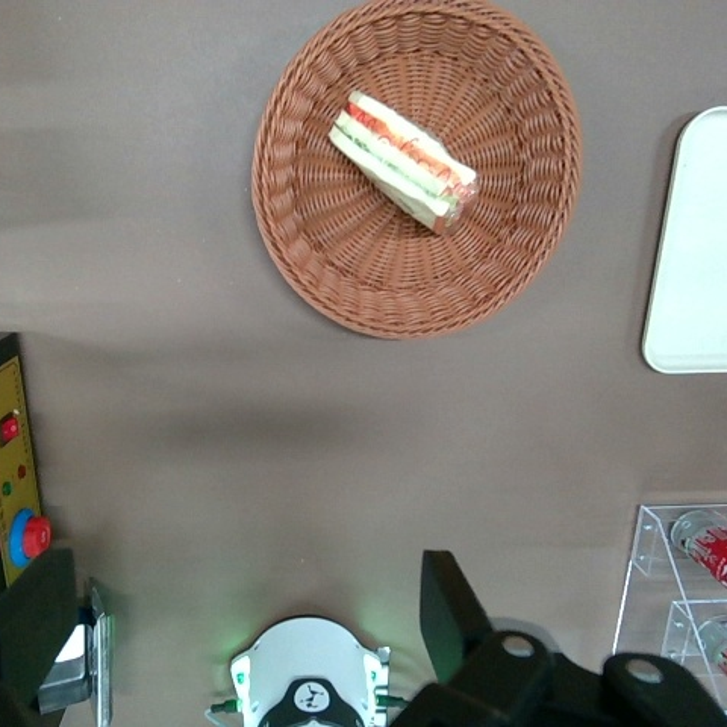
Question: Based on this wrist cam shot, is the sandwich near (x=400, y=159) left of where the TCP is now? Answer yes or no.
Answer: no

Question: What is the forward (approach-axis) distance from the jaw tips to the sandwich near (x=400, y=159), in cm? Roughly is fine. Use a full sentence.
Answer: The sandwich near (x=400, y=159) lies ahead of the gripper tips, along the gripper axis, by 35 centimetres.

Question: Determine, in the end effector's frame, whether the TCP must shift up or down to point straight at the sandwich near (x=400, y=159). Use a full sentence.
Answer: In the gripper frame, the vertical direction toward the sandwich near (x=400, y=159) is up.

